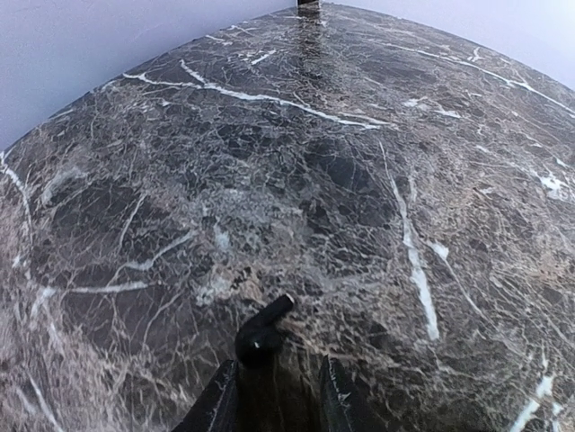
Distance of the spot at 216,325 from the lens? Roughly 112 mm from the viewpoint.
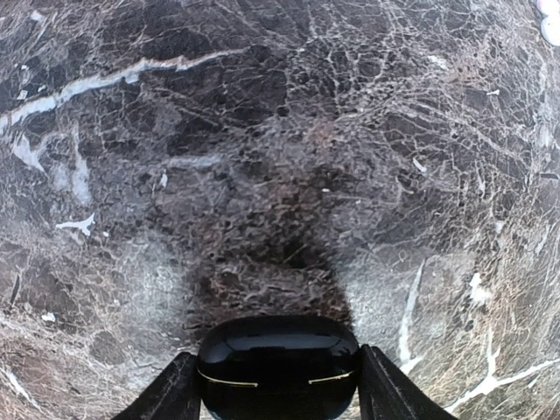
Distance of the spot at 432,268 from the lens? Roughly 101 mm from the viewpoint.
